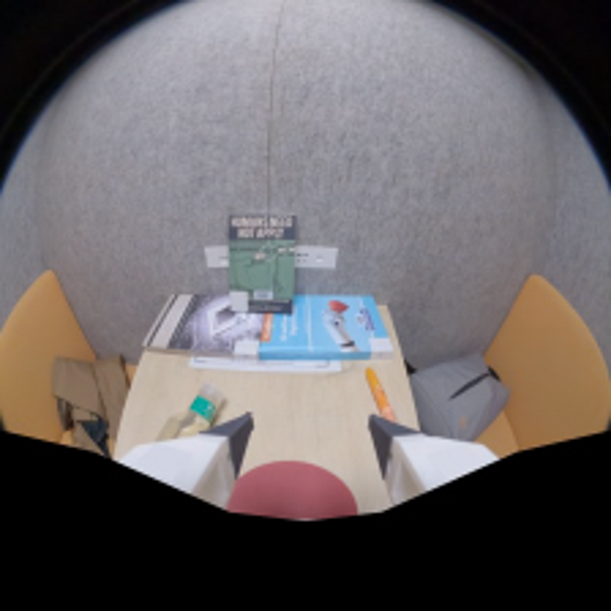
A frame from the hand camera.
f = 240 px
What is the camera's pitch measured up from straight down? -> 54 deg
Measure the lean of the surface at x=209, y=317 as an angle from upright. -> 87 deg
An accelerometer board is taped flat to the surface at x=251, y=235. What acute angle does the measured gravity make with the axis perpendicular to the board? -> 73 deg
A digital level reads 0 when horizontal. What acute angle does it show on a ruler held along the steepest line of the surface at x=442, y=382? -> 10 deg
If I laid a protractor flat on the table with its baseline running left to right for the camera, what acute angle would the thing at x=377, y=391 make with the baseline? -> 81 deg
